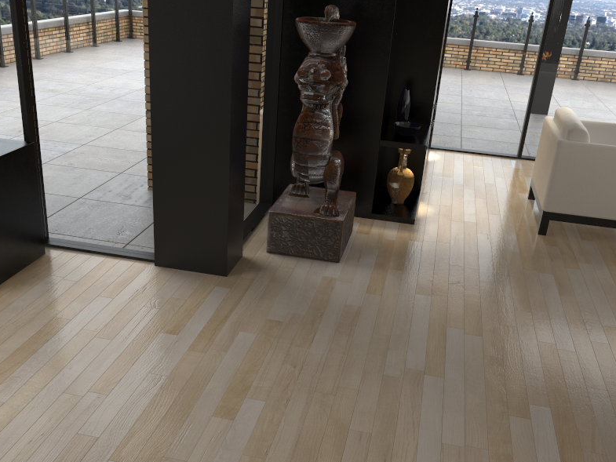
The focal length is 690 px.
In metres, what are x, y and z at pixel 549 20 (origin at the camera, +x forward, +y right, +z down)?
(7.24, 2.43, -2.10)

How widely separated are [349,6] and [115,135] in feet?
6.38

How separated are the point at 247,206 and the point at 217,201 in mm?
924

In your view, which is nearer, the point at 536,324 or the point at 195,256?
the point at 536,324

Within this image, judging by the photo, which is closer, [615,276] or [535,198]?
[615,276]

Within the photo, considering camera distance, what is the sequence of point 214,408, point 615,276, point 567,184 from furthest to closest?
point 567,184 > point 615,276 > point 214,408

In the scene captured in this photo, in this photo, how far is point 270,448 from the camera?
2836 millimetres

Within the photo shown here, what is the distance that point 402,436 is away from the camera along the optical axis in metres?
2.98

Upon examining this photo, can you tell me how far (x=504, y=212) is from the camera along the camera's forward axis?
5.99m

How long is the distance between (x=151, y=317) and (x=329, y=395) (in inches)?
46.2

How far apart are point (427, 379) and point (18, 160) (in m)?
2.67

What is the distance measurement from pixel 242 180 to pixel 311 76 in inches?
30.4

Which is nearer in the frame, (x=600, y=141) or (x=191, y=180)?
(x=191, y=180)

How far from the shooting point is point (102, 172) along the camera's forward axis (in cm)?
441

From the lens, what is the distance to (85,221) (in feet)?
15.0

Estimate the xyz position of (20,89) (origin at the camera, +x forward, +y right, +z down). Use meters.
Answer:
(4.27, -1.76, -0.86)

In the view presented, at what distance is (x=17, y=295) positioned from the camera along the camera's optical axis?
3944mm

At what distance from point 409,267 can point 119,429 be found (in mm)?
2456

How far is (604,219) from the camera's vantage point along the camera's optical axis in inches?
212

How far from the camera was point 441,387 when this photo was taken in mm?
3368

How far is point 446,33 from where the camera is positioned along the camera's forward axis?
24.5ft

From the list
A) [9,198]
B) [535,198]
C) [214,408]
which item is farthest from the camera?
[535,198]

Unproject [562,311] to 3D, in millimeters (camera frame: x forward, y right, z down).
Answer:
(4263, 1559, 493)
